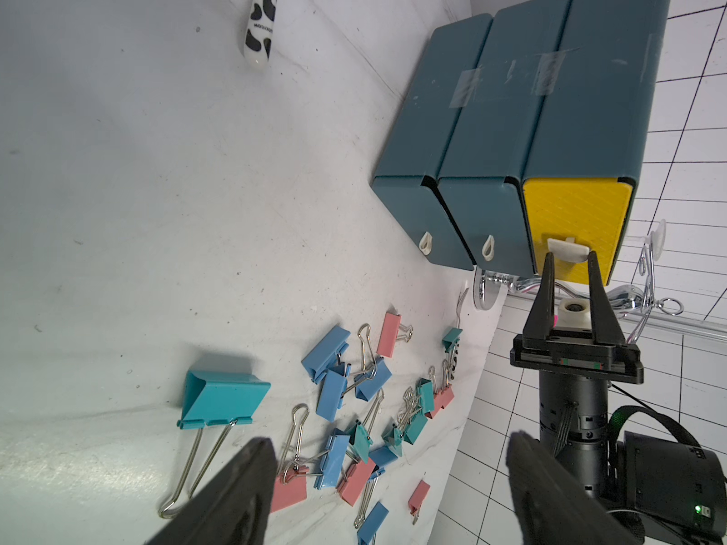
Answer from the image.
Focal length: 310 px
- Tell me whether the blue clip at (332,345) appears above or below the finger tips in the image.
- above
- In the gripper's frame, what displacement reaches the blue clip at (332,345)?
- left by 0.048 m; down by 0.106 m; forward by 0.176 m
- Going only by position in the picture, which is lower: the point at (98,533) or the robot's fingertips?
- the point at (98,533)
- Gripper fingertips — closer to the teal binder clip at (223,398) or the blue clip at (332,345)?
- the teal binder clip
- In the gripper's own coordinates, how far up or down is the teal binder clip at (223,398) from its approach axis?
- down by 0.077 m
